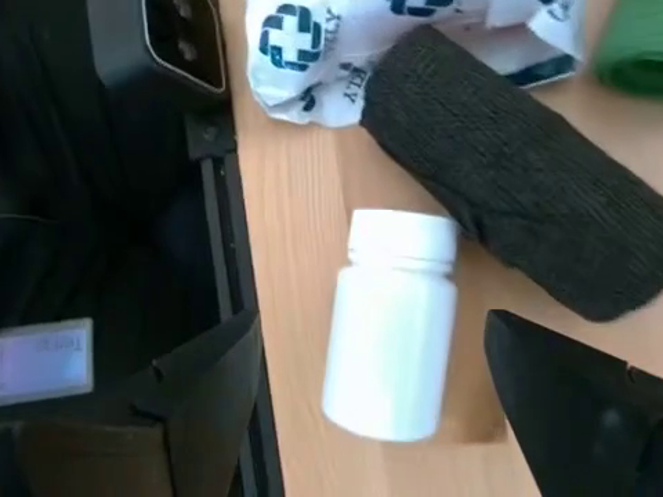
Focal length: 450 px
- I want to know how far the spot at pixel (236, 147) is from the camera. No need to be exact.
- 199 mm
- In this image, which is closer: the spot at pixel (479, 20) or the spot at pixel (467, 274)?
- the spot at pixel (479, 20)
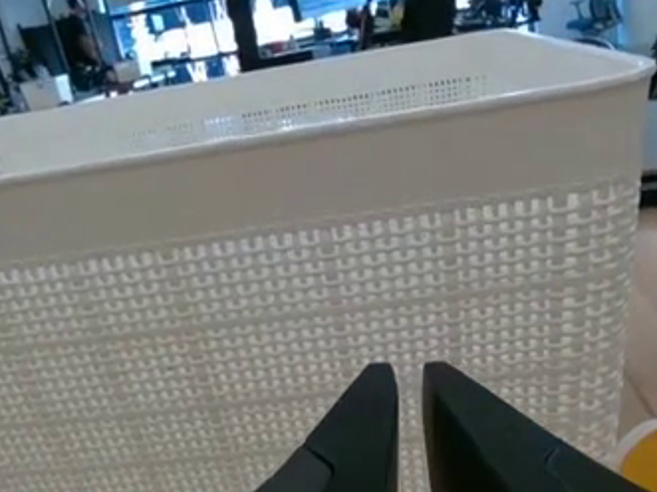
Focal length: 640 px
- I want to know how far the spot at pixel (187, 308) is from the camera. No need to be exact.
- 180 mm
- In this image, which is closer: the spot at pixel (122, 143) or the spot at pixel (562, 149)?
- the spot at pixel (562, 149)
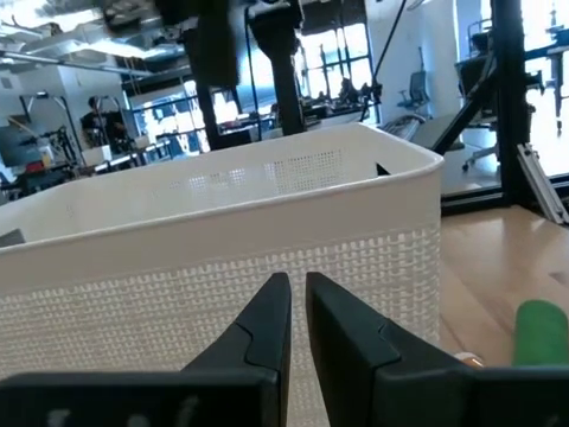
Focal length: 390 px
- I want to know how far the spot at pixel (146, 67) is from the camera. No need to be exact.
- 4673 mm
- In this image, which is closer: the spot at pixel (452, 301) or the spot at pixel (552, 17)?
- the spot at pixel (452, 301)
